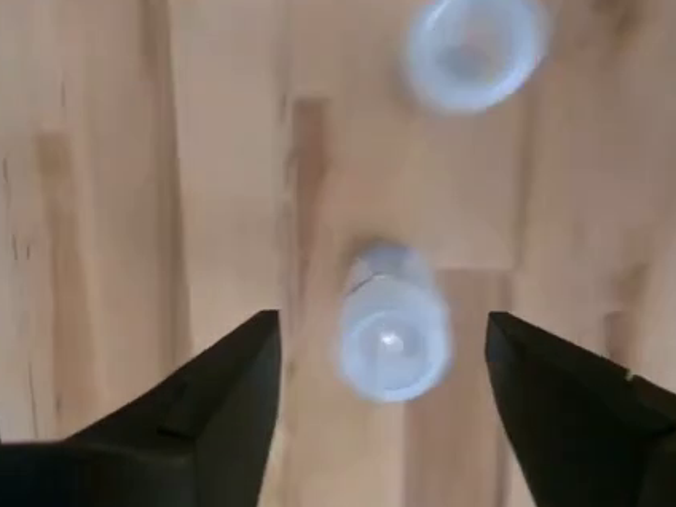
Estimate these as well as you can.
What's the depth of the pill bottle at x=389, y=337 in this frame? Measure in centimeters.

14.9cm from the camera.

From the camera, how far is the spot at pixel x=93, y=142? Measure in centimeters.

Maybe 20.1cm.

How much is the distance from the pill bottle at x=389, y=337 to the spot at pixel x=498, y=448? Measure in centimeters.

Best guess: 10.1cm.

Distance from the spot at pixel x=463, y=340 to the spot at pixel x=302, y=160? Measure in centimeters.

Best guess: 9.4cm.

Not the pixel distance, the real one: how far is the spot at pixel x=456, y=504 from the spot at pixel x=251, y=404? Measure in centimeters.

It's about 17.6cm.

is the spot at pixel x=273, y=327 more distant from the lens than the spot at pixel x=302, y=160

no

I'd like to know which is nearer the camera: the spot at pixel x=498, y=448 or the spot at pixel x=251, y=404.

Going with the spot at pixel x=251, y=404.

